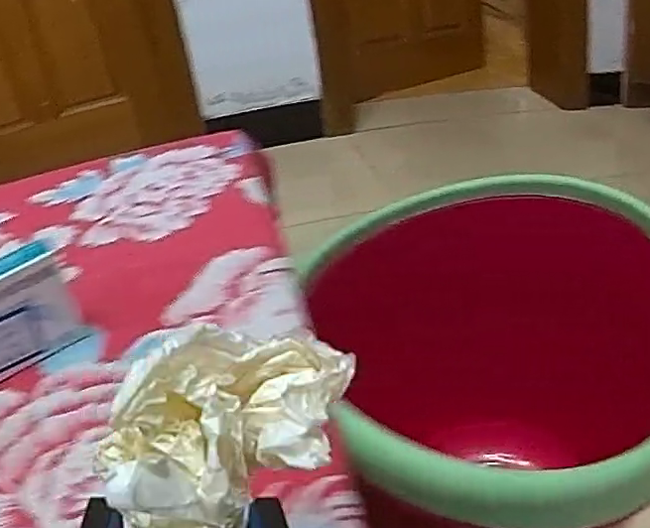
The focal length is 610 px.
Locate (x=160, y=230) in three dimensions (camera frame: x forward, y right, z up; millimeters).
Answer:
(349, -96, 21)

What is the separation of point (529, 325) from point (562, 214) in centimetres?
9.4

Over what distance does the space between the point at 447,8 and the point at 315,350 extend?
90.74 inches

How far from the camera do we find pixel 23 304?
24.2 cm

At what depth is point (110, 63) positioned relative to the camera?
1735 millimetres

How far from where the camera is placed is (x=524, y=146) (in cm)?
173.2

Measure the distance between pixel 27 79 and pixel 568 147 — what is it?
1.654m

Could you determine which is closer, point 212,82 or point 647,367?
point 647,367

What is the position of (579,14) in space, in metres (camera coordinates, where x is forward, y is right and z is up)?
(1.836, 0.900, 0.861)

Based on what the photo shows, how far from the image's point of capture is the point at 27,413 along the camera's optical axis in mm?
229

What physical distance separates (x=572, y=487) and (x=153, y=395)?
0.174 meters

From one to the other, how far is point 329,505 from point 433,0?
222.1cm

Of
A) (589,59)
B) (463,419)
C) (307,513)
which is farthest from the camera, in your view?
(589,59)

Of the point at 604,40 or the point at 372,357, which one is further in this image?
the point at 604,40

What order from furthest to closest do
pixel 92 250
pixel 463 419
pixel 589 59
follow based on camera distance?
pixel 589 59, pixel 463 419, pixel 92 250

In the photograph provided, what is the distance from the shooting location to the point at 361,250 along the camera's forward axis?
0.390 metres

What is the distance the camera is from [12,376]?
0.815 feet

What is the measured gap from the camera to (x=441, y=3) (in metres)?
2.121

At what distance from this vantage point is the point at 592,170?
5.258ft

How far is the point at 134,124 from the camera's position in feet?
6.068

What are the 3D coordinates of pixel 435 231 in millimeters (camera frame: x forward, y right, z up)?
(408, 75, 23)

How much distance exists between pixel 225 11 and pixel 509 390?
55.69 inches

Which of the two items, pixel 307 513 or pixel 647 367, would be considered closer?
pixel 307 513
